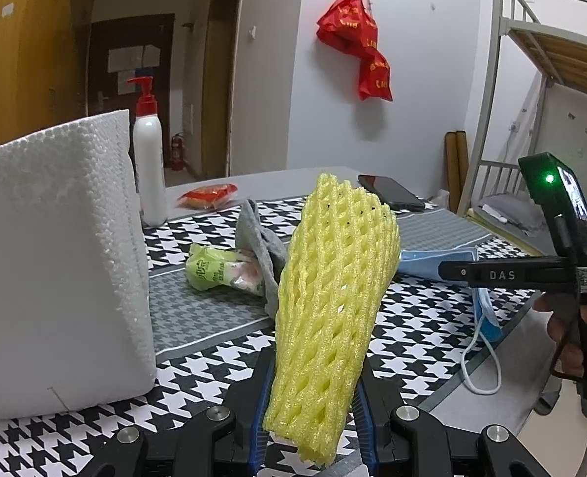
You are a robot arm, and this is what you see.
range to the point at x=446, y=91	1825 mm
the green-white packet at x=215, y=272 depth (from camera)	247 mm
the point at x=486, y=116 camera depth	1111 mm
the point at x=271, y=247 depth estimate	238 mm
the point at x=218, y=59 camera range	2347 mm
